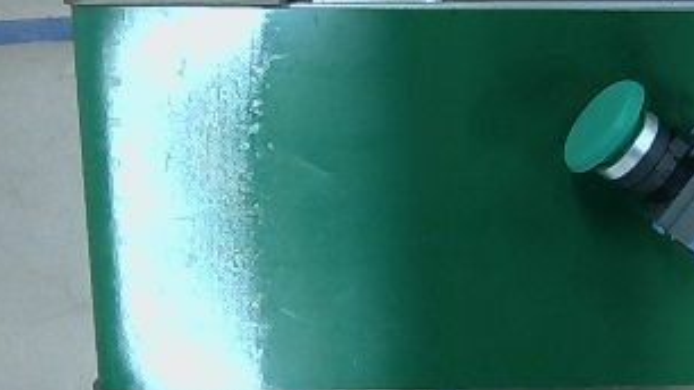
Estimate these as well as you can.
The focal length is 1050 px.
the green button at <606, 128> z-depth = 37.8 centimeters
